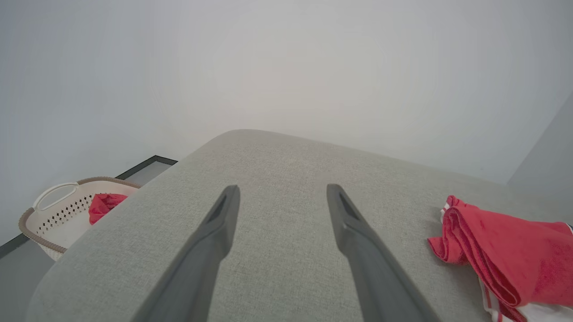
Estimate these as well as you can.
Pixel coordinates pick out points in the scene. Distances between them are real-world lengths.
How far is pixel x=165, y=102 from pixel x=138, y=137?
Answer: 23.0 centimeters
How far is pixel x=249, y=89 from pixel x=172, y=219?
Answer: 56.4 centimeters
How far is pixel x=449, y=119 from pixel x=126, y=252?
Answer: 81.5 centimeters
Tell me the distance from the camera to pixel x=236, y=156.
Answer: 40.6 centimeters
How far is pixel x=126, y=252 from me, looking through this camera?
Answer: 24.1 centimeters
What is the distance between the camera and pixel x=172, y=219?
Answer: 27.8 centimeters
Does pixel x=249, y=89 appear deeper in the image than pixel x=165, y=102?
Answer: no
